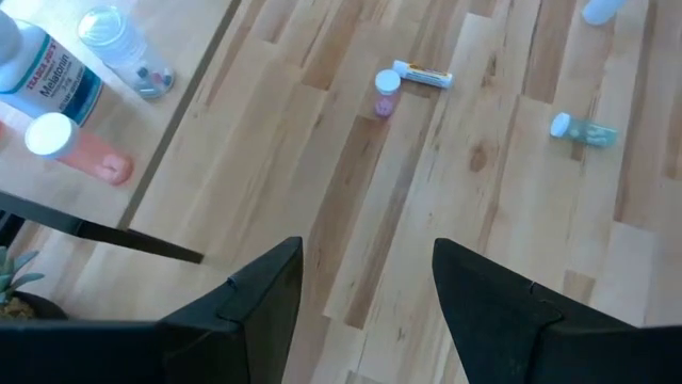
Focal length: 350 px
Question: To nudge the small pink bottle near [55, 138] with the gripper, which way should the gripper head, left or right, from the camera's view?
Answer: left

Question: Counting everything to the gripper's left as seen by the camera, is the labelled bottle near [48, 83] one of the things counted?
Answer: yes

